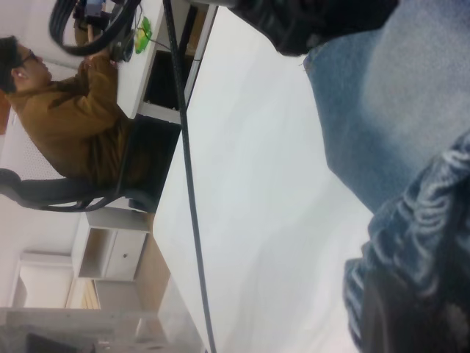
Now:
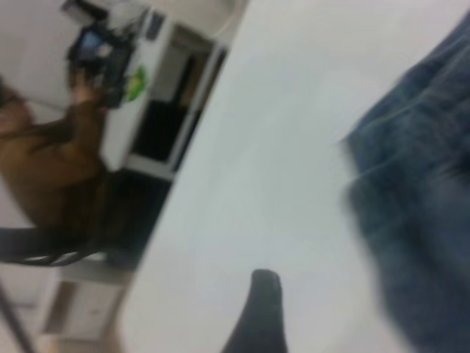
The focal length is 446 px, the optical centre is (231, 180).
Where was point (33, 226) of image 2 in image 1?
[61, 177]
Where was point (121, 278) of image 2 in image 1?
[146, 223]
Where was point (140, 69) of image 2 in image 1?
[144, 22]
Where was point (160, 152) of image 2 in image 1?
[170, 99]
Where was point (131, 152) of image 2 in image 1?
[143, 101]
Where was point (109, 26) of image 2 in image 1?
out of view
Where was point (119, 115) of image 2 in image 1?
[129, 67]
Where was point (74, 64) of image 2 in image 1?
[80, 21]
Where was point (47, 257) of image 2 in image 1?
[78, 204]
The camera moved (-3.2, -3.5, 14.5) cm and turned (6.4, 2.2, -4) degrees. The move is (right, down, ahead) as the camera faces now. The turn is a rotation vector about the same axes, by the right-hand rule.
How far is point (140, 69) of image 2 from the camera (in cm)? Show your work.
In image 1: (144, 22)
Lens distortion: small
With the camera's turn undone = (144, 22) rotated by (-6.4, -2.2, 4) degrees = (139, 69)
Parallax in x = 139 - 140 = -1 px, too small to triangulate
Depth ≈ 142.0 cm
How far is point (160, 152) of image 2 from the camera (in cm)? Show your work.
In image 1: (170, 99)
Lens distortion: small
With the camera's turn undone = (170, 99) rotated by (-6.4, -2.2, 4) degrees = (157, 145)
Parallax in y = 145 - 152 = -7 px, too small to triangulate
Depth ≈ 152.7 cm
